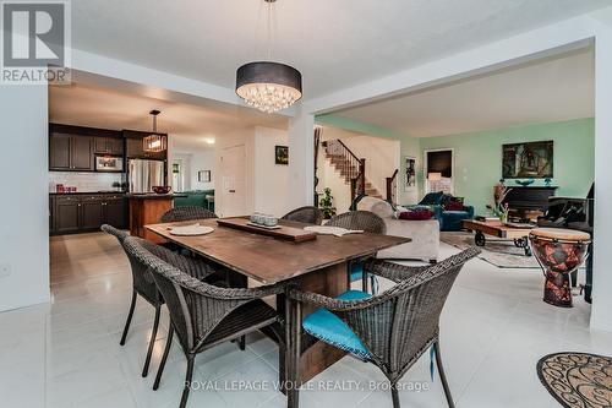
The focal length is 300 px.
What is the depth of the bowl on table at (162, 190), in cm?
581.6
